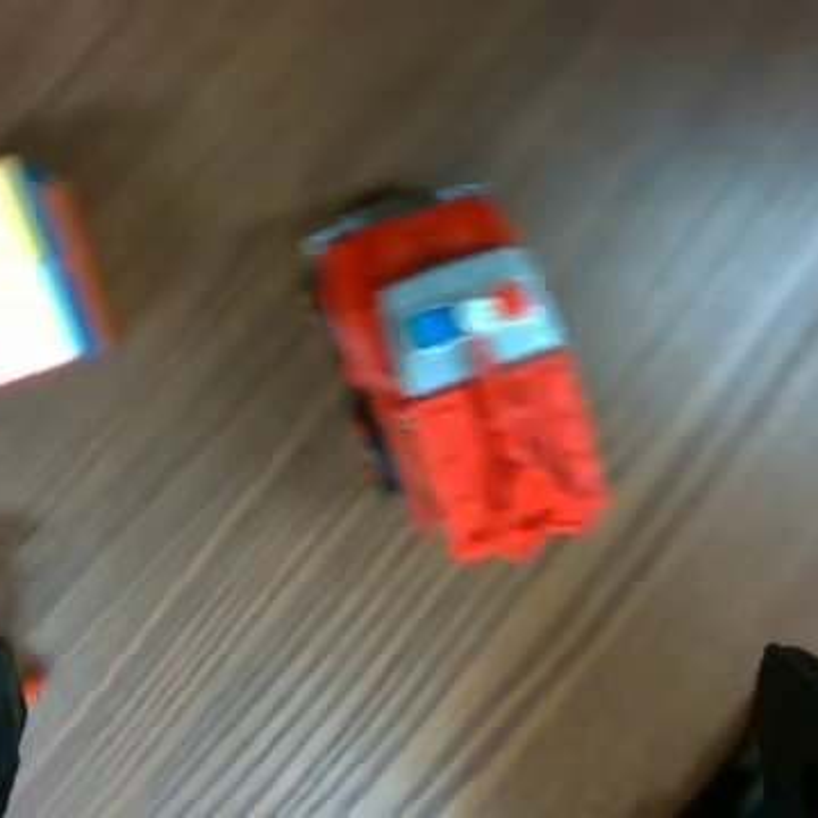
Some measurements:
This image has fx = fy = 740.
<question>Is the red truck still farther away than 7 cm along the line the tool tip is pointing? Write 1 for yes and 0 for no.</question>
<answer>1</answer>
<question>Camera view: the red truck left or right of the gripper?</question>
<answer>right</answer>
